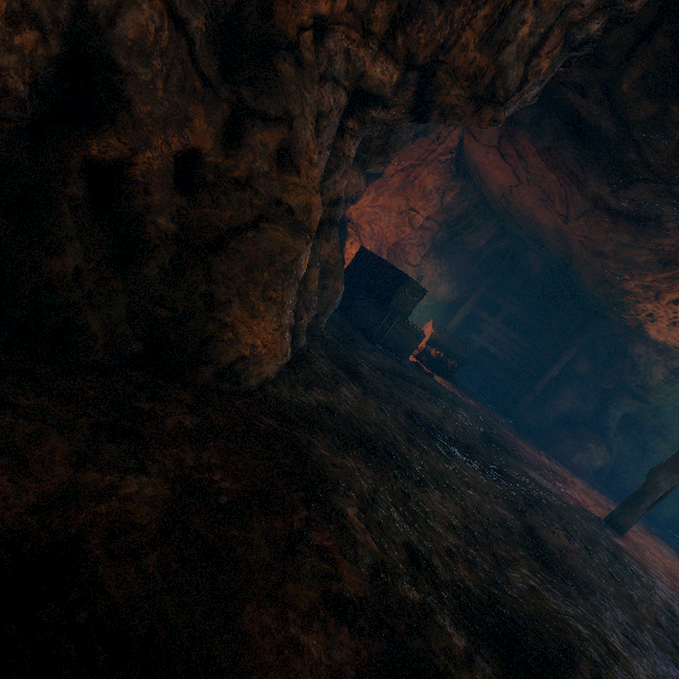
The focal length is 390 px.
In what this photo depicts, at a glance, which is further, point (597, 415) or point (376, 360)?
point (597, 415)

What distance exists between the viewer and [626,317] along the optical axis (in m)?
10.8

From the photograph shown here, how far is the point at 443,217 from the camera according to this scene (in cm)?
1345

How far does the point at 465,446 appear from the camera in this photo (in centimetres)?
587

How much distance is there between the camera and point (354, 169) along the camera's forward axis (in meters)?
6.75

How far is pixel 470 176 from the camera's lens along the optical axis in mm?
11601

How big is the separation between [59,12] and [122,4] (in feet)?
0.92

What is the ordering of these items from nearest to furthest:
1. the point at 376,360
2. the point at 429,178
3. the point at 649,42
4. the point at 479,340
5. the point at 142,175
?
the point at 142,175 → the point at 649,42 → the point at 376,360 → the point at 429,178 → the point at 479,340

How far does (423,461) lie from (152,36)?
12.8 feet

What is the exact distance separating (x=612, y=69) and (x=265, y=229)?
186 inches

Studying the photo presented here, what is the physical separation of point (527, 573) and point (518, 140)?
749 centimetres

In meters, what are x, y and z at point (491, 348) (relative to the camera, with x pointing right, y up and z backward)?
(5.41, -0.35, -14.00)

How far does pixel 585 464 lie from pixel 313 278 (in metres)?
12.3

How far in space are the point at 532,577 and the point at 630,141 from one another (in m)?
5.51

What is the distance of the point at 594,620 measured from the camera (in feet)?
9.79

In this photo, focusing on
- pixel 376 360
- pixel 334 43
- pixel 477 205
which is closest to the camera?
pixel 334 43

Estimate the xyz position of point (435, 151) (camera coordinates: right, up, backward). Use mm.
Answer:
(2325, 4600, -9649)

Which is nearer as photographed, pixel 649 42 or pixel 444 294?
pixel 649 42

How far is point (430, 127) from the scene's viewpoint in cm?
885

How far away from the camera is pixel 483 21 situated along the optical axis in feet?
12.2

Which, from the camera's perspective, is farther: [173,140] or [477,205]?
[477,205]

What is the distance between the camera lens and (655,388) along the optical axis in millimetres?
12600

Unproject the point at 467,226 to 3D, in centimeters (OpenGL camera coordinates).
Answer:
(437, 384, -1350)
